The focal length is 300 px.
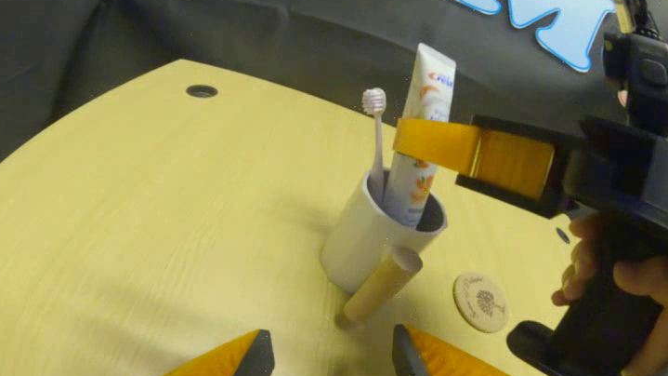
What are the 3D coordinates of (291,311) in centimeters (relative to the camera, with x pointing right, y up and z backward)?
(-3.5, -11.4, -22.3)

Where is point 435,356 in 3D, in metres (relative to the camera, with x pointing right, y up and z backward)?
(0.045, -0.083, -0.105)

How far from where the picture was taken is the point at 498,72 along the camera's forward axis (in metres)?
0.535

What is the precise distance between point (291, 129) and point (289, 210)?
0.656 feet

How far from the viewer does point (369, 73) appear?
1.838ft

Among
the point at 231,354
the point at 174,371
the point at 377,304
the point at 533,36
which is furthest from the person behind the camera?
the point at 533,36

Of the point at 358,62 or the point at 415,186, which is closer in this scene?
the point at 415,186

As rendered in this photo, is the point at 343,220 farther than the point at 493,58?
No

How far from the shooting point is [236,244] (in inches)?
10.16

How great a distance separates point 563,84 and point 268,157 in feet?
2.162

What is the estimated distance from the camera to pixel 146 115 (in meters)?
0.364

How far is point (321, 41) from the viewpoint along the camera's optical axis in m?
0.528

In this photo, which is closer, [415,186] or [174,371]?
[174,371]

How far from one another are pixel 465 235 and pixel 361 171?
19.1 centimetres

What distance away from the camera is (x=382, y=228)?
8.37 inches

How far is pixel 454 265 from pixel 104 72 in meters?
0.944

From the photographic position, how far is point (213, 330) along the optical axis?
18.3 cm

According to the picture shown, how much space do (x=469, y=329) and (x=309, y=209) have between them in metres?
0.238

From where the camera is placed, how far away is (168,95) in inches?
17.01

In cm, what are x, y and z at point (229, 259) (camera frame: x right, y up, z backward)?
(-9.1, -7.0, -24.2)

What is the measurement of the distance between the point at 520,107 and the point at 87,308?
0.804 meters

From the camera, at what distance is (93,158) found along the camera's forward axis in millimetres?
265

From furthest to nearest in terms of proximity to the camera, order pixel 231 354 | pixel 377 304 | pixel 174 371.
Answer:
pixel 377 304, pixel 231 354, pixel 174 371
